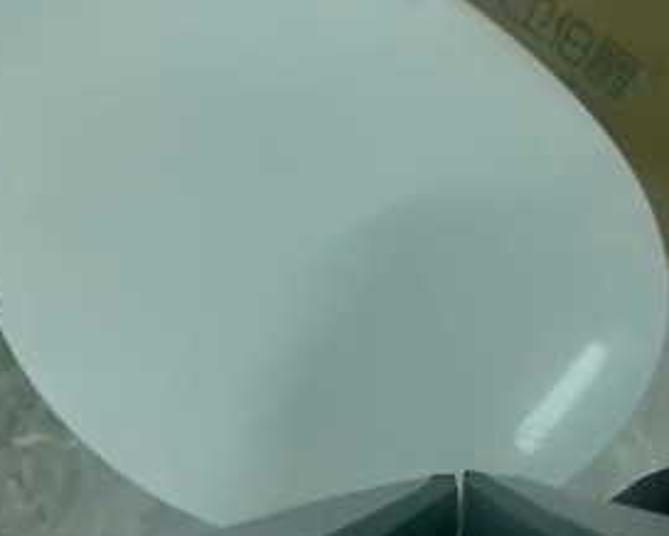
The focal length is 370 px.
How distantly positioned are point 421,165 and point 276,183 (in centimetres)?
6.3

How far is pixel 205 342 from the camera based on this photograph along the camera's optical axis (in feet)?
0.438

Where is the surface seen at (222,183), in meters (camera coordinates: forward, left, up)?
(0.158, 0.047, 0.035)

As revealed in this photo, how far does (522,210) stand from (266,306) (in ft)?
0.388

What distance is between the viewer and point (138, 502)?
1.596 feet

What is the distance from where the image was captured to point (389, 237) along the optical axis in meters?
0.147

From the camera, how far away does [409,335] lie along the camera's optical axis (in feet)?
0.430

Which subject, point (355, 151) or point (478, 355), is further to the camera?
point (355, 151)

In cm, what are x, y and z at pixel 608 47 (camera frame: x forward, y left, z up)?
(43.2, -40.1, 36.3)

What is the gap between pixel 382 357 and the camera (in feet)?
0.422

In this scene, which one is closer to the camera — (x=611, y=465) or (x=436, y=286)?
(x=436, y=286)

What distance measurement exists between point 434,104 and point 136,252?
0.155m

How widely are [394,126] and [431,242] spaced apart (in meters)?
0.065

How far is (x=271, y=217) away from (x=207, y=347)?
55 millimetres

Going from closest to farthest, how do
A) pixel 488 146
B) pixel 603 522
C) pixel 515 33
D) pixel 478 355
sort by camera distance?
pixel 603 522, pixel 478 355, pixel 488 146, pixel 515 33

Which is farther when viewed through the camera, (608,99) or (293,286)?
(608,99)

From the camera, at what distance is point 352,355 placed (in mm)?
130

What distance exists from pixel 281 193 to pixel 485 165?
0.312 feet

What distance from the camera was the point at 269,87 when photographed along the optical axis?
0.591ft

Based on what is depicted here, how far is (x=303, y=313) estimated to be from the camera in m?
0.136

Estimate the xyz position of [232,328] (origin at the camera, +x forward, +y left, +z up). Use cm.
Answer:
(13.5, 3.7, -2.1)

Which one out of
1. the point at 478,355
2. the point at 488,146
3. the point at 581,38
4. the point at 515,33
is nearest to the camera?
the point at 478,355

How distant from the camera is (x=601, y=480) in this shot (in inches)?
18.98
